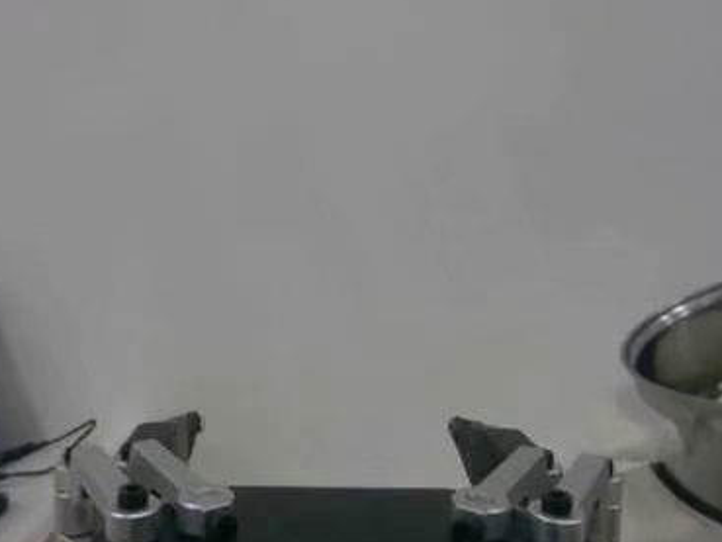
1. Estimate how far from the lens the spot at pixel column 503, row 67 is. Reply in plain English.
The range from the camera to the spot at pixel column 503, row 67 is 28.8 inches.
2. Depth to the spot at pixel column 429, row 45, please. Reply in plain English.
The spot at pixel column 429, row 45 has a depth from the camera of 29.0 inches.
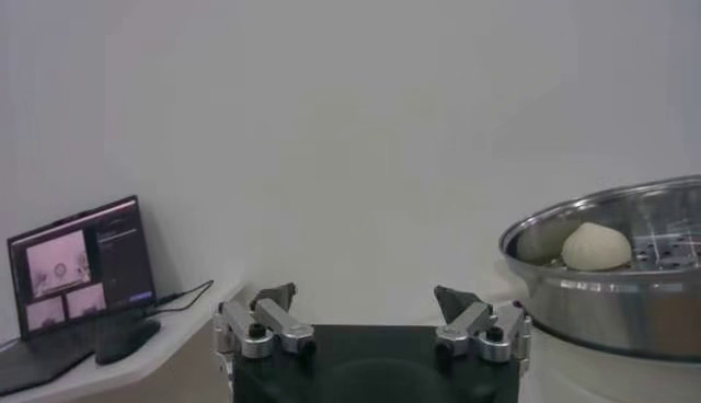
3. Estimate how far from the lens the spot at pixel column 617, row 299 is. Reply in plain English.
The range from the camera to the spot at pixel column 617, row 299 is 11.5 inches.
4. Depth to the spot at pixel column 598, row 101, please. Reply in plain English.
The spot at pixel column 598, row 101 has a depth from the camera of 26.3 inches.
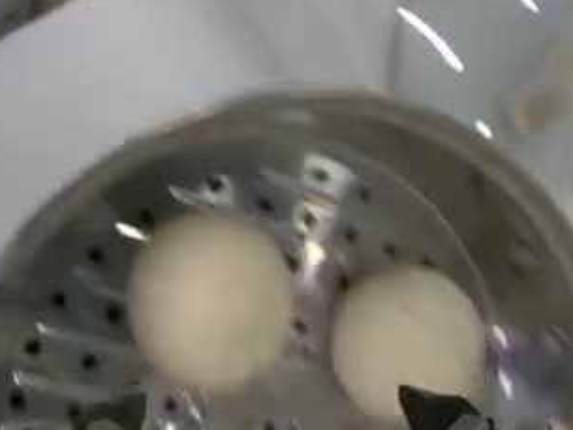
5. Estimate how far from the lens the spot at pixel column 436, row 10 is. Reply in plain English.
The range from the camera to the spot at pixel column 436, row 10 is 20.5 inches.
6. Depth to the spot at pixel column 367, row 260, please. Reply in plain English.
The spot at pixel column 367, row 260 has a depth from the camera of 12.4 inches.
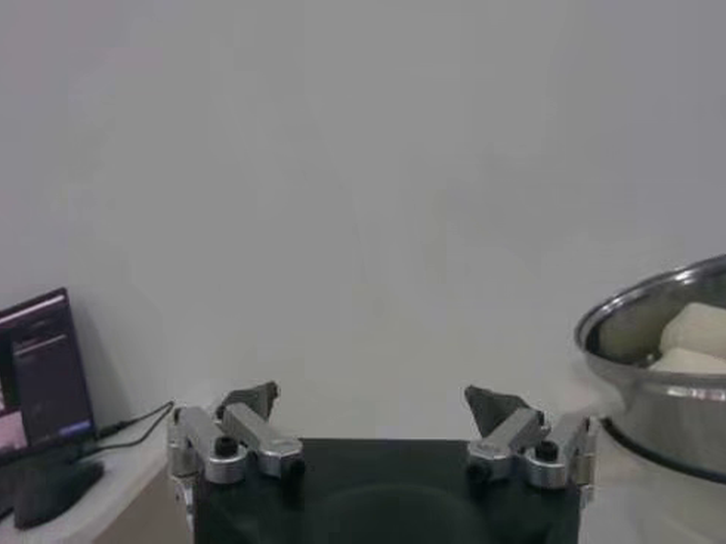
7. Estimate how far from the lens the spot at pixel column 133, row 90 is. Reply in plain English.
The range from the camera to the spot at pixel column 133, row 90 is 30.5 inches.
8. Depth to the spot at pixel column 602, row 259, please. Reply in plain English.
The spot at pixel column 602, row 259 has a depth from the camera of 28.1 inches.
